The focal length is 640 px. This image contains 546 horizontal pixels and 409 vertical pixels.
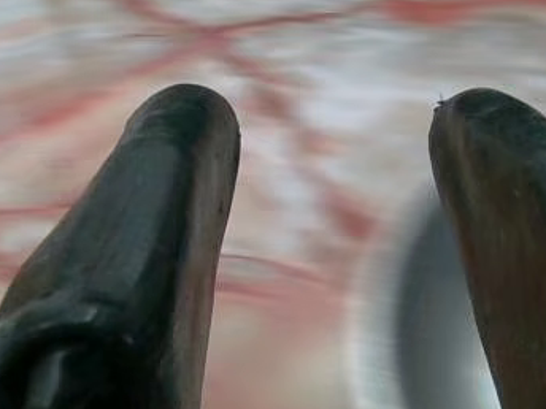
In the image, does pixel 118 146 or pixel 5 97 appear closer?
pixel 118 146

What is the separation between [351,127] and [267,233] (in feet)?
0.257

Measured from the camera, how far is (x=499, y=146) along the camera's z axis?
0.248 feet

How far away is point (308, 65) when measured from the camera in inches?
13.17

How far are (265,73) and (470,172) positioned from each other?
260mm

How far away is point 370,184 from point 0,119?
18.6cm

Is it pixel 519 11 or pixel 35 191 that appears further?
pixel 519 11

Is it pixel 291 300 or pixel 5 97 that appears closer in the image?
pixel 291 300

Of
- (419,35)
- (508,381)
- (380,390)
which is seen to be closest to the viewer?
(508,381)

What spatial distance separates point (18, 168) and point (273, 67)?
13.5cm

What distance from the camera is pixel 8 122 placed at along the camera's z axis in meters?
0.315

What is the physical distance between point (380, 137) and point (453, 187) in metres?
0.187

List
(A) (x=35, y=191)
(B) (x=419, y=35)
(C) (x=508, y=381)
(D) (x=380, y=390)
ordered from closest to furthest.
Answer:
(C) (x=508, y=381) → (D) (x=380, y=390) → (A) (x=35, y=191) → (B) (x=419, y=35)

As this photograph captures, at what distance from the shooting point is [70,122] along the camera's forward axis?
0.310m

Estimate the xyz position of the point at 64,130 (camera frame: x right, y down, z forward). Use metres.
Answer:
(-0.096, -0.034, 0.305)

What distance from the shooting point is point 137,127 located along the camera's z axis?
0.264ft

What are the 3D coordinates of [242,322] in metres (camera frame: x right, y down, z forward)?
(-0.009, 0.036, 0.195)

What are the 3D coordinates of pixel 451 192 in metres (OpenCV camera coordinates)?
(0.026, -0.002, 0.090)

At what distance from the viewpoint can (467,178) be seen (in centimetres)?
8.3

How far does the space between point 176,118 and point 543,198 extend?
0.045 m

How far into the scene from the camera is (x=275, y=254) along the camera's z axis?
0.218 metres

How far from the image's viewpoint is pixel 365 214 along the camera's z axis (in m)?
0.231

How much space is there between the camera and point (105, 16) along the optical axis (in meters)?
0.419
